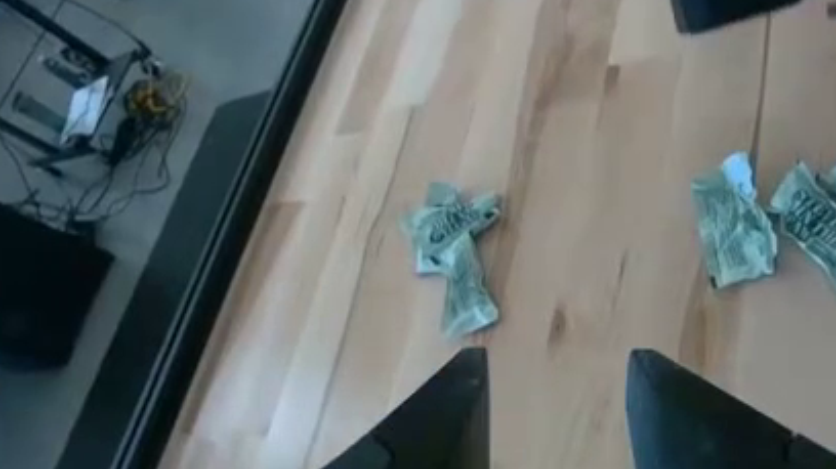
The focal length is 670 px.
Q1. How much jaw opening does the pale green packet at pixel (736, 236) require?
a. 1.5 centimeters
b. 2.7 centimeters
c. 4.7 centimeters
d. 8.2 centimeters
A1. b

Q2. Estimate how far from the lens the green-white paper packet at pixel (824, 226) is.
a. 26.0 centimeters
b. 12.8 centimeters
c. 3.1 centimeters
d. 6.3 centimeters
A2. a

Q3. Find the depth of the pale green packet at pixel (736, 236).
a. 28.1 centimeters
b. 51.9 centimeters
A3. a

